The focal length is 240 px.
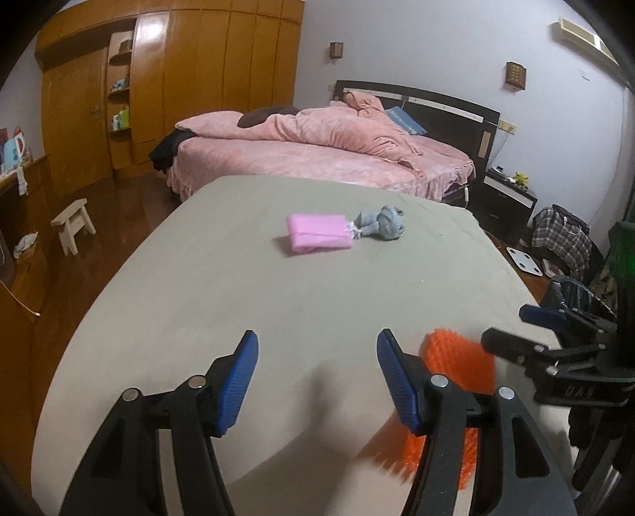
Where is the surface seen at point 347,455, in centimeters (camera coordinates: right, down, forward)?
(1.9, 11.5, 11.9)

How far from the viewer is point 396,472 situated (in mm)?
109

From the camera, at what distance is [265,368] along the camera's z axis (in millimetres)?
165

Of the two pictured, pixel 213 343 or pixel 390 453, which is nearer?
pixel 390 453

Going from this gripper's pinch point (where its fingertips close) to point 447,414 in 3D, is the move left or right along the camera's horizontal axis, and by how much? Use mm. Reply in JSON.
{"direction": "right", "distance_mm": 39}

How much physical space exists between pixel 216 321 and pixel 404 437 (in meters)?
0.173

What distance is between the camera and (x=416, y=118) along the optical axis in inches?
75.04

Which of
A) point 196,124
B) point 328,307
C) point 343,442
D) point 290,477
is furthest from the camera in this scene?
point 196,124

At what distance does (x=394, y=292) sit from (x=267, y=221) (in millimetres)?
197

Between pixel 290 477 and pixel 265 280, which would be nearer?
pixel 290 477

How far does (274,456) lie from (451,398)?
11.2 centimetres

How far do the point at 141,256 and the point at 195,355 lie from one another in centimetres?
17.3

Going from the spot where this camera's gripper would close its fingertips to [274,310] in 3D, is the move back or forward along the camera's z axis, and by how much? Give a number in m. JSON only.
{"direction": "forward", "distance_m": 0.079}

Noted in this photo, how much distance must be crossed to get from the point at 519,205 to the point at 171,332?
2106 millimetres

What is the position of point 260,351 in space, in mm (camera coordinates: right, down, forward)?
(-43, 62, 176)

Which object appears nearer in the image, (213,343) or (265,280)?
(213,343)

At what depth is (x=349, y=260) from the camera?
0.916ft

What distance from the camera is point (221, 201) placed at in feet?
1.248

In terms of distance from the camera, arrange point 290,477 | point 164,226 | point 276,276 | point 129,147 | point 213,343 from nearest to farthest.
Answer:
1. point 290,477
2. point 213,343
3. point 276,276
4. point 164,226
5. point 129,147

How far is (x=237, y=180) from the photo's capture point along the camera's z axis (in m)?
0.465

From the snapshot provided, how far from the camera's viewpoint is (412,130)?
6.064 ft

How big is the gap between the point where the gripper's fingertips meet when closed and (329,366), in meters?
0.056

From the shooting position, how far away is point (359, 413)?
143mm

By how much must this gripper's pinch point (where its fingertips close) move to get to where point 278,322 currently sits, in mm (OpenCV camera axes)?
(-33, 9, 69)

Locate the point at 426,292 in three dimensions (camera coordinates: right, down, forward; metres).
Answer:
(0.120, 0.024, 0.248)

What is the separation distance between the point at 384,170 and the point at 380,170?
2.2 centimetres

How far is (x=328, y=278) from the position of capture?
250mm
